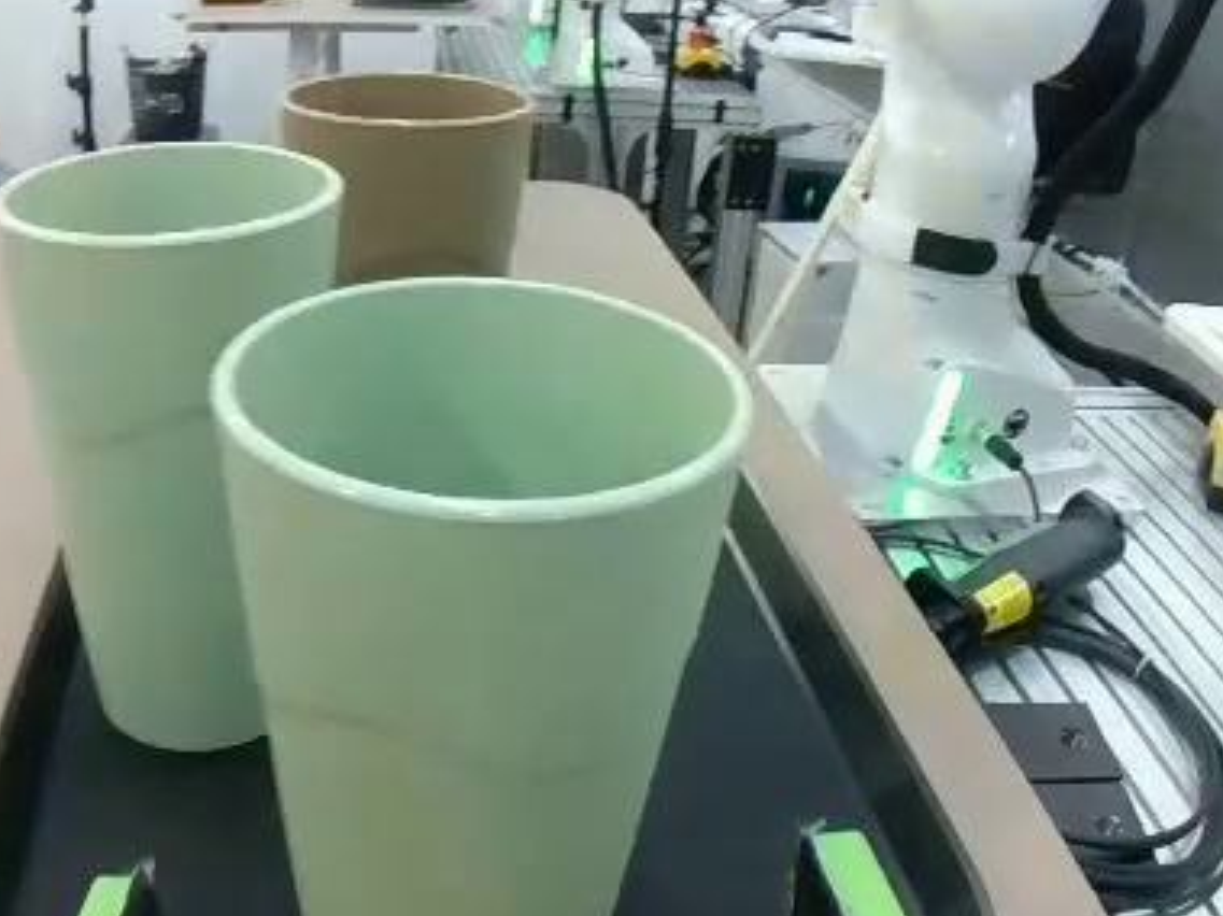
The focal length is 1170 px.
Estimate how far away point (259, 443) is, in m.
0.166
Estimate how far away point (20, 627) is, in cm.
37.4
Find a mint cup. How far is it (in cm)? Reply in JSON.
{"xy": [485, 469], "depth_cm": 23.5}
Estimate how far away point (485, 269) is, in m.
0.387
